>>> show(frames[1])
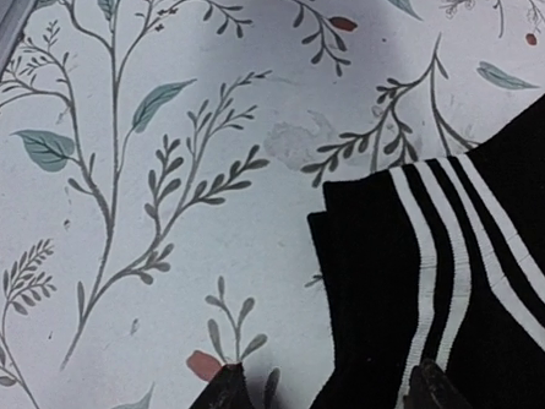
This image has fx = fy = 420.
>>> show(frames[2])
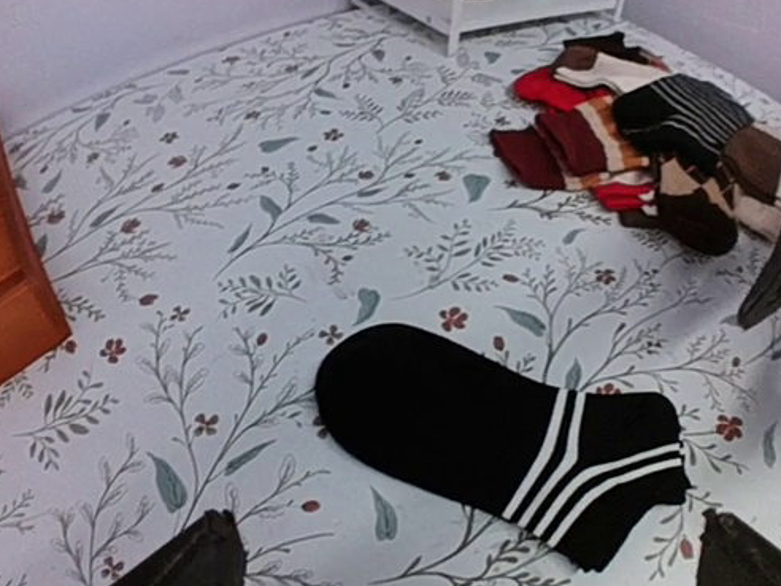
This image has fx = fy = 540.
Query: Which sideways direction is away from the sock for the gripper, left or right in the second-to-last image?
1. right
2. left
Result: 2
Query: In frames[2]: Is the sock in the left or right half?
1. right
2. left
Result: 1
